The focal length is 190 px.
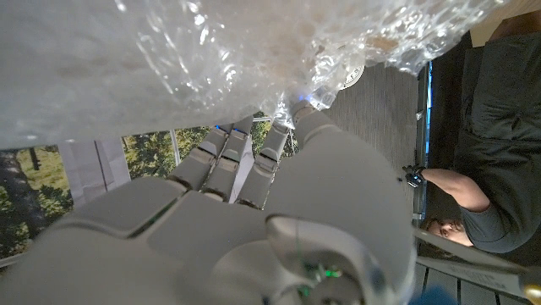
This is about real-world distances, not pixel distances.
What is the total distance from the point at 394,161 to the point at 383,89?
568 mm

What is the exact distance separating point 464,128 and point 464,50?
528 mm

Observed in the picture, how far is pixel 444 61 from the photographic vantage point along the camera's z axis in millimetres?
1253

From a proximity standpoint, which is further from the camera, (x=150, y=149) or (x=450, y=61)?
(x=450, y=61)

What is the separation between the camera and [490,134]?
0.87 meters

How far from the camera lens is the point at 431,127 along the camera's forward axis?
1386 mm

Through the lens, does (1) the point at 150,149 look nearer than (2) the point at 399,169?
Yes

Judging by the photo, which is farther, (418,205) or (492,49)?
(418,205)

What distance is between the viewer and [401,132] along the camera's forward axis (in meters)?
1.53

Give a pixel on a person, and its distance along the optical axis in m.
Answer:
(495, 145), 0.875 m

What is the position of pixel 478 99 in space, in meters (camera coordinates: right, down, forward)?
(0.969, -0.260, 0.893)

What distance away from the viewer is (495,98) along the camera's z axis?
835mm

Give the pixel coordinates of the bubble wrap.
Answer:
(211, 58)

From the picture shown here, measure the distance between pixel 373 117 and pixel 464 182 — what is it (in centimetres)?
86.3

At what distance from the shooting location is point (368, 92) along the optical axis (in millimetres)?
1646

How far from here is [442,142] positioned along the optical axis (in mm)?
1365

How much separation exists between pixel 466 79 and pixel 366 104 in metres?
0.70

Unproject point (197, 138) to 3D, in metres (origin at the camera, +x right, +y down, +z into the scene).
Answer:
(-0.232, -0.057, 0.567)

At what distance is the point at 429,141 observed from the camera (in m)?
1.41
